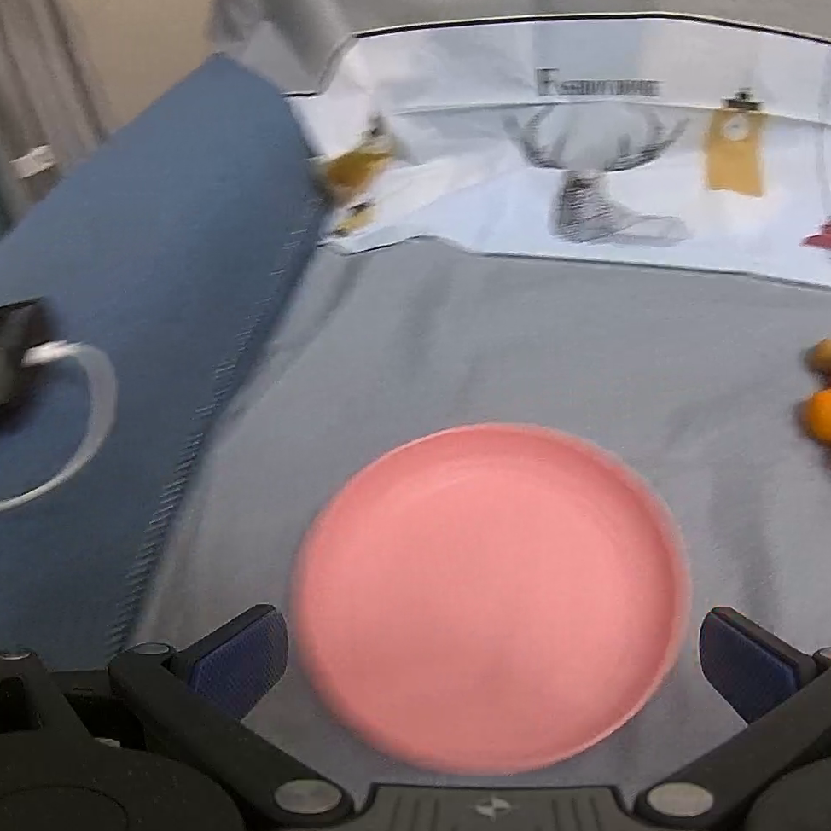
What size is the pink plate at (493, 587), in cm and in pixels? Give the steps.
Real size ≈ 19.9 cm
Edge pixels: (294, 599), (688, 599)
Size in the image = 688 - 294 = 394 px
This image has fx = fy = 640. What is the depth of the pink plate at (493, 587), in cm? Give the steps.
Distance = focal length × real size / size in the image = 640 × 19.9 / 394 = 32.3 cm
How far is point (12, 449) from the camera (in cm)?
23.3
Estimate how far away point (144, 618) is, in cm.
29.8
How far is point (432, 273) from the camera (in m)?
0.51
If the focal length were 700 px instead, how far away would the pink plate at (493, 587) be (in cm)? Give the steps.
Distance = focal length × real size / size in the image = 700 × 19.9 / 394 = 35.4 cm
